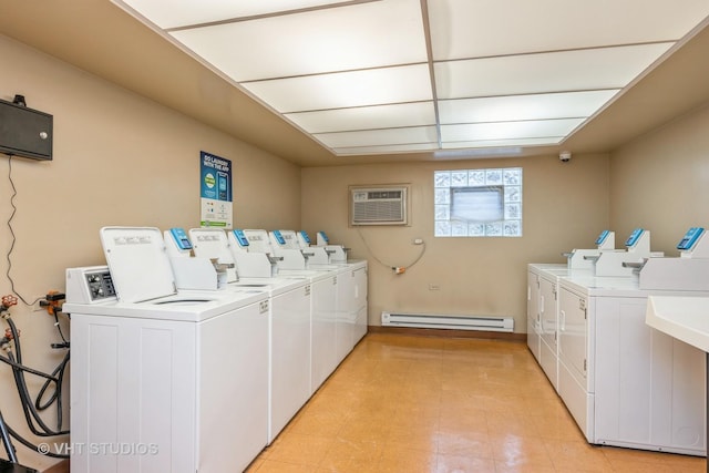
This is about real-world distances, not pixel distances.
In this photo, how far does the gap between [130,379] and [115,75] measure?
172 centimetres

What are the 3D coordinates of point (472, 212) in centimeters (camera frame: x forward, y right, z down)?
(470, 148, -31)

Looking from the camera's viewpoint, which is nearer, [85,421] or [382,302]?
[85,421]

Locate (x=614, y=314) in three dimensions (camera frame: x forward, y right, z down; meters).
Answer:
(2.23, 1.55, 0.46)

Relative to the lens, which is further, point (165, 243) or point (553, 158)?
point (553, 158)

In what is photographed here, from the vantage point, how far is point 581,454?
2178 mm

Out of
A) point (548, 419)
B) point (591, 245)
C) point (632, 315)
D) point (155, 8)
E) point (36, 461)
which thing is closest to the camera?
point (155, 8)

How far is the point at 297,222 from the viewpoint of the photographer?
5.07 meters

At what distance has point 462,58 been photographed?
1928 millimetres

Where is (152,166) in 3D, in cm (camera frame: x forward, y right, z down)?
(261, -141, -49)

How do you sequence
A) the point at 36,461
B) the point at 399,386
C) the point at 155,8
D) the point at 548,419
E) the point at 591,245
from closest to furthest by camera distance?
the point at 155,8 < the point at 36,461 < the point at 548,419 < the point at 399,386 < the point at 591,245

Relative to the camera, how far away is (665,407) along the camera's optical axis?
2.15m

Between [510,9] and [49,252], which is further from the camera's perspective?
[49,252]

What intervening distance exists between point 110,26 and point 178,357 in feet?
4.91

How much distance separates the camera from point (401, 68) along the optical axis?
2.04 m

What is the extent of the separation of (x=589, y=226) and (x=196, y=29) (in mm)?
4477

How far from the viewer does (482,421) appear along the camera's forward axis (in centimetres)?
257

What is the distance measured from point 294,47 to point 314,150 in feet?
7.55

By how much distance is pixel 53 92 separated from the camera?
197cm

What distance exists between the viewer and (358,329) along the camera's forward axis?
4.40 meters

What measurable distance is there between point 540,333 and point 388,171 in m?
2.61

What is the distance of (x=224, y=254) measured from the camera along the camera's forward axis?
293cm

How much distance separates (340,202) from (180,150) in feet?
8.26
